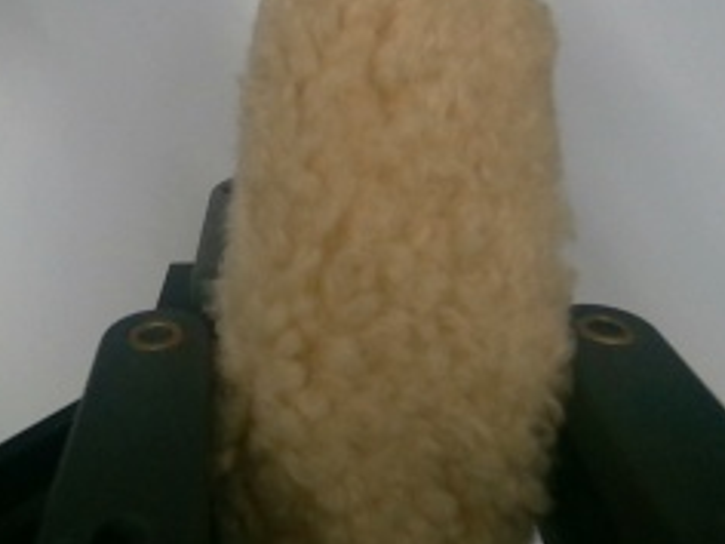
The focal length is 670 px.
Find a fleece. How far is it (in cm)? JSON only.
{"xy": [391, 296], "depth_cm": 6.6}
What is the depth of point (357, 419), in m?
0.065
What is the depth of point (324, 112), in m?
0.071
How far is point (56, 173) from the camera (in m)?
0.260
